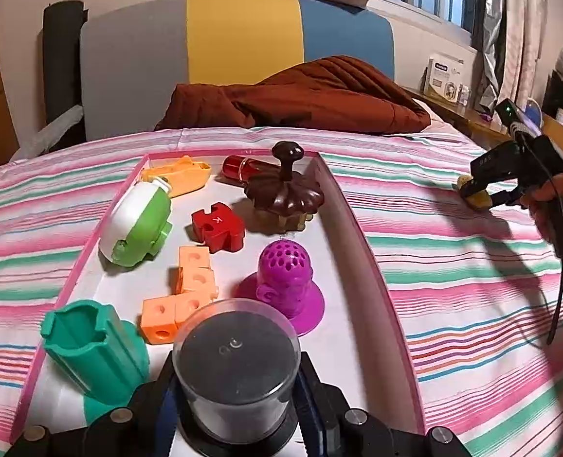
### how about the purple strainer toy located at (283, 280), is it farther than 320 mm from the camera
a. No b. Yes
a.

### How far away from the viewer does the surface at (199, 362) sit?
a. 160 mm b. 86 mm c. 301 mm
b.

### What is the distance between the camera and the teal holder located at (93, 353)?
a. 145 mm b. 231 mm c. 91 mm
c.

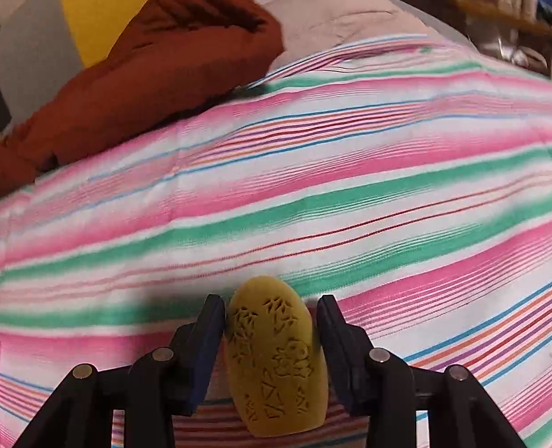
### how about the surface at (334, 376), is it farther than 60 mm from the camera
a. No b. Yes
b.

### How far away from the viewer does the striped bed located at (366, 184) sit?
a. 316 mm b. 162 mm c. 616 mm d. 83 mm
b.

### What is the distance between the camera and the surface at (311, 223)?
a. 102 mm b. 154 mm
b.

